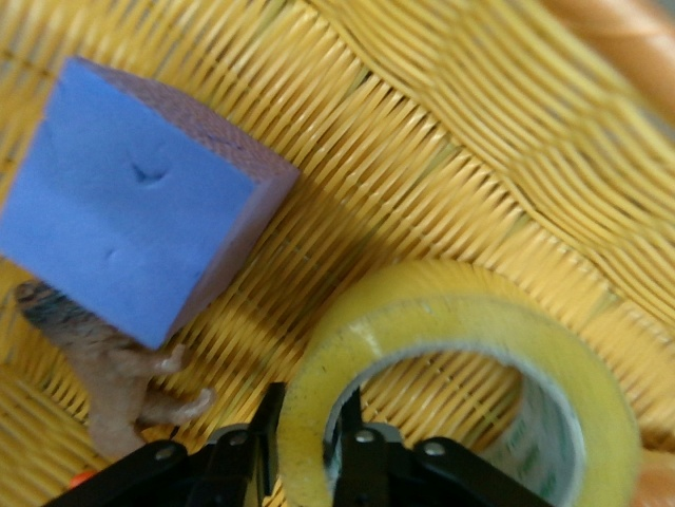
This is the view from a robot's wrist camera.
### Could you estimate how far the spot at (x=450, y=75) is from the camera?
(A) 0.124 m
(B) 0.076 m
(A) 0.124 m

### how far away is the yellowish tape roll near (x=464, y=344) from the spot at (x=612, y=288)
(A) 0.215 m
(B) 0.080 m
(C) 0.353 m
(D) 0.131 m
(B) 0.080 m

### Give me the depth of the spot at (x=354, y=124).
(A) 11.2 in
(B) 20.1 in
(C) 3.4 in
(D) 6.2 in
(D) 6.2 in

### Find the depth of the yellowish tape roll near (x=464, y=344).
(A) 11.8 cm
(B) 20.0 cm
(A) 11.8 cm

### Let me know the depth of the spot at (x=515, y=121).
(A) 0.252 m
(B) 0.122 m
(B) 0.122 m

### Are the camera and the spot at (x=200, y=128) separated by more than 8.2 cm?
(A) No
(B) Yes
(B) Yes

